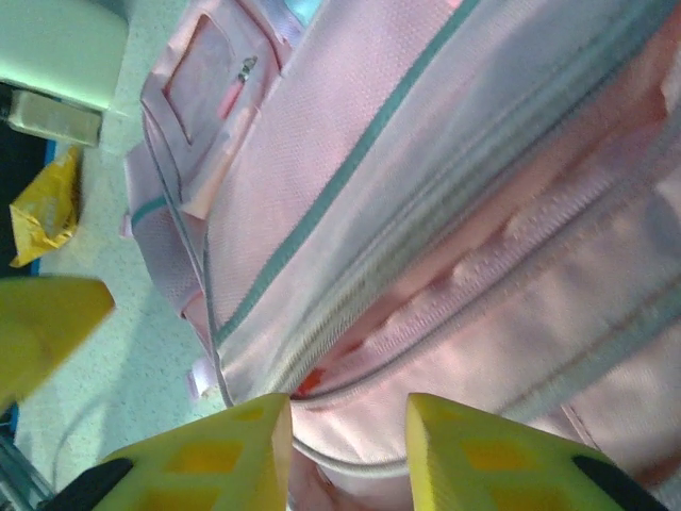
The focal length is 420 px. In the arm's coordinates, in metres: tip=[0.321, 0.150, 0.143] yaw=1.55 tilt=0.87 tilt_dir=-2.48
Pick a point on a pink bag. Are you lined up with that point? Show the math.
Pink bag: pixel (342, 201)
Going straight down, the gripper lands at: (456, 386)
Offset right in the image ≈ -0.029 m
Offset up in the image ≈ 0.065 m
Image right, in the arm's axes = (cos(yaw), sin(yaw)) = (cos(1.55), sin(1.55)) = (0.021, 1.000)
Image up, in the arm's axes = (-sin(yaw), cos(yaw)) = (-1.000, 0.021)
Move = offset right × image right + offset up × image up = -0.029 × (0.021, 1.000) + 0.065 × (-1.000, 0.021) = (-0.066, -0.028) m
New position = tip + move = (0.321, 0.150) + (-0.066, -0.028) = (0.255, 0.122) m
Distance to move = √((-0.066)² + (-0.028)²) = 0.072 m
Lined up (within 0.02 m)? 0.072 ≥ 0.02, so no
